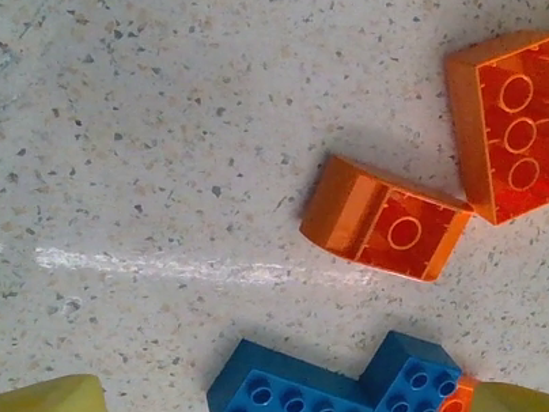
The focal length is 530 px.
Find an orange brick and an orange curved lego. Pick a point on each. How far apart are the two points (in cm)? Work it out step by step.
Orange brick: pixel (503, 80), depth: about 17.8 cm
Orange curved lego: pixel (367, 216), depth: about 18.6 cm
Difference across the image: about 6.4 cm
Depth difference = 18.6 - 17.8 = 0.8 cm
Total distance = sqrt(difference across the image^2 + depth difference^2) = sqrt(6.4^2 + 0.8^2) = 6.4 cm
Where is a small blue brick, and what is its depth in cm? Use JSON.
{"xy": [271, 397], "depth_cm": 20.6}
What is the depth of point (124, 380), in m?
0.21
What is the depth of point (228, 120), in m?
0.18
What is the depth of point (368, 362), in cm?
24.1
